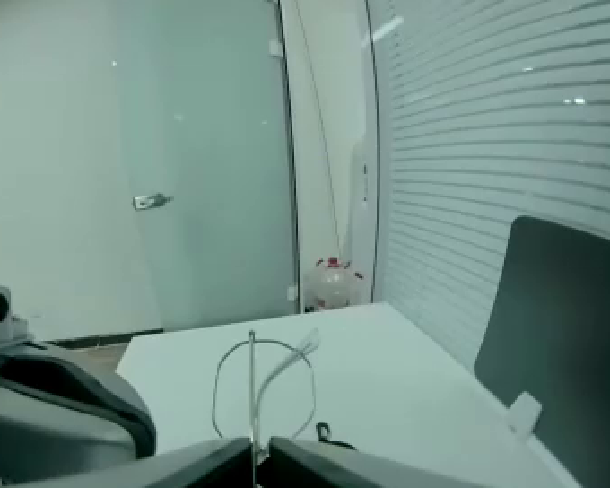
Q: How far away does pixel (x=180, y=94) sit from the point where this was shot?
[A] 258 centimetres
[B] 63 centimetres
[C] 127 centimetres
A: C
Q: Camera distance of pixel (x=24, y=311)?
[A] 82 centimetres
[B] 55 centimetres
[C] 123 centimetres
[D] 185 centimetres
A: C
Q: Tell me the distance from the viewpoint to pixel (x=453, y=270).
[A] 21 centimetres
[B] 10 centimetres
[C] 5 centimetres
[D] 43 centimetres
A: D
